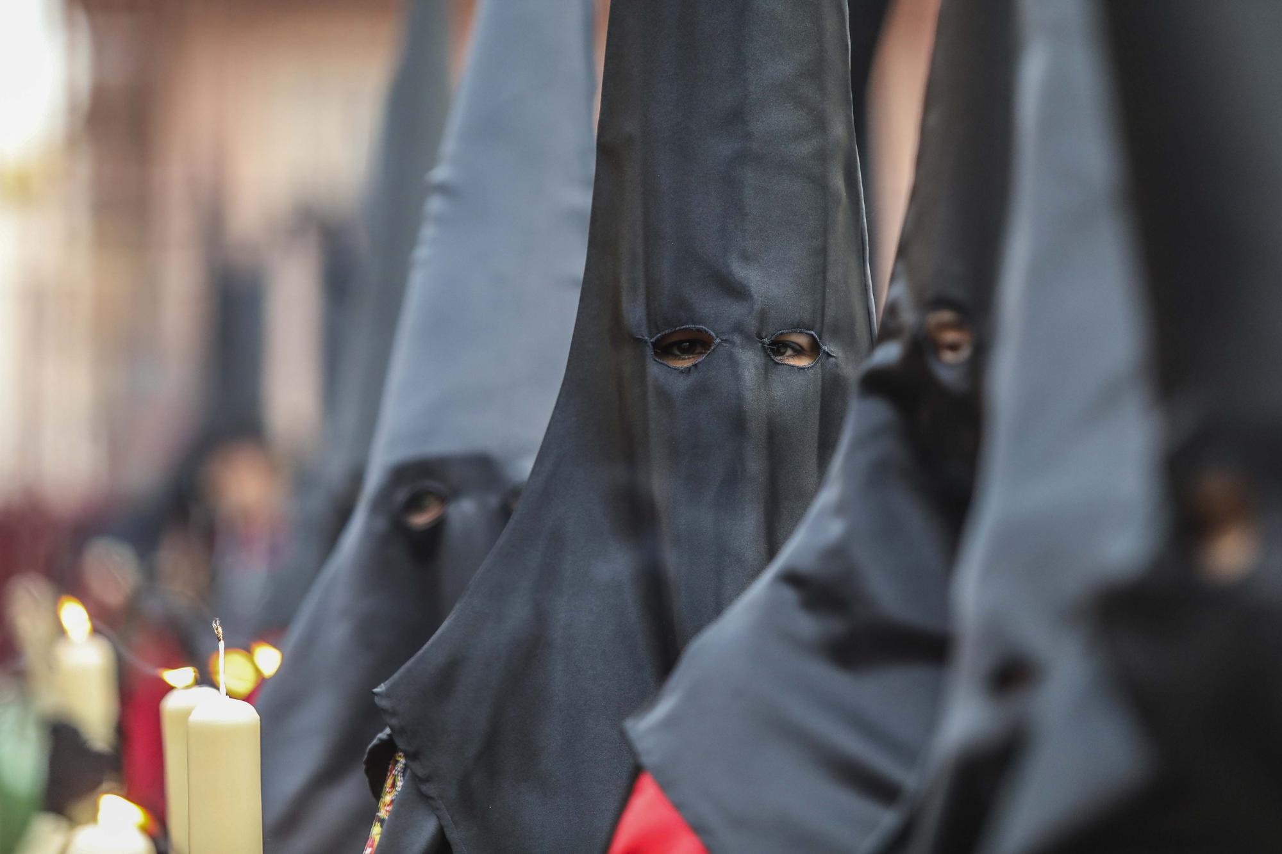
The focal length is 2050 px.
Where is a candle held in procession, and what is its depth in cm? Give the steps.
Position in the image: (84, 677)
Endpoints: (68, 596), (100, 749)
Size in the image = sqrt((100 - 68)**2 + (749 - 596)**2) = 156 px
Actual size ~ 9.5 cm
Depth = focal length * actual size / size in the image = 2050 * 9.5 / 156 = 124.8 cm
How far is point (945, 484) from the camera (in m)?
0.85
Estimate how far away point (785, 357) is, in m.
1.06
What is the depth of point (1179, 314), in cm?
73.1
